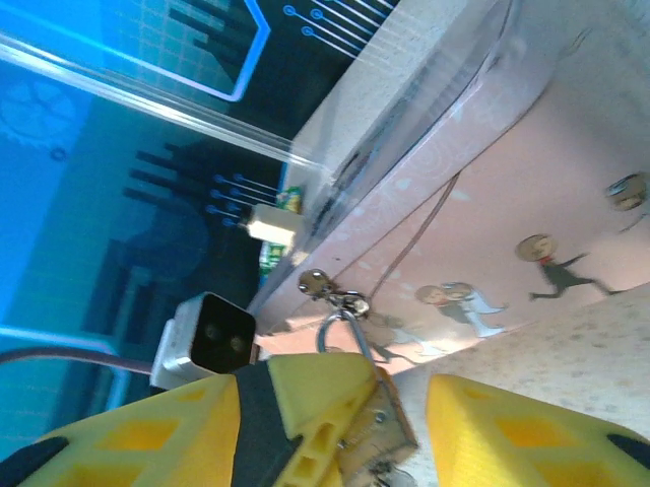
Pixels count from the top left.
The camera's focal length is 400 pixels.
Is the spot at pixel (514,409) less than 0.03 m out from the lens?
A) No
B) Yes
A
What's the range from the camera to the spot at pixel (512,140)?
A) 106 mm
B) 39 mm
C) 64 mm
A
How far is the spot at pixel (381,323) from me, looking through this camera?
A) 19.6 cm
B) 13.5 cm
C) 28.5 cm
A
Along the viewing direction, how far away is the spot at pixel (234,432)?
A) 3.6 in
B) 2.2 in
A
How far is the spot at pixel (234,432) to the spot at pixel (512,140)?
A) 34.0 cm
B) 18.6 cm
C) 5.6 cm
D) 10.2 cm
D
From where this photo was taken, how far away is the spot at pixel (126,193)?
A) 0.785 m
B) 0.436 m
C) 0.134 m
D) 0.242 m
A
